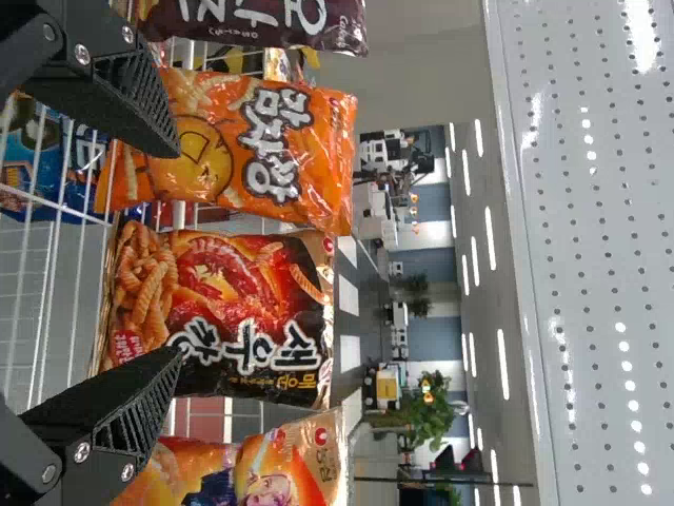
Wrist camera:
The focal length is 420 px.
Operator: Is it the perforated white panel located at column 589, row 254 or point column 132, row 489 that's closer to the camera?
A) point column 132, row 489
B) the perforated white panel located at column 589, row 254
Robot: A)
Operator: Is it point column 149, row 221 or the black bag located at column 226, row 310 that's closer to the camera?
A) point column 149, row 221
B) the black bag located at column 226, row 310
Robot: B)
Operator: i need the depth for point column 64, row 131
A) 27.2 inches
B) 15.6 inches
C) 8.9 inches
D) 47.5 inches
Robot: B)
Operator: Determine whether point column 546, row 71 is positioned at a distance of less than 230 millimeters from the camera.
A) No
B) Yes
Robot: A)
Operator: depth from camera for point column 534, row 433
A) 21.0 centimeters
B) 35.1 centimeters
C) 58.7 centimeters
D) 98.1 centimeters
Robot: B)
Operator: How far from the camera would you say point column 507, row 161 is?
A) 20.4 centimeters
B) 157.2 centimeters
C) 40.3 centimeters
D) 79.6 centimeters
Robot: C)
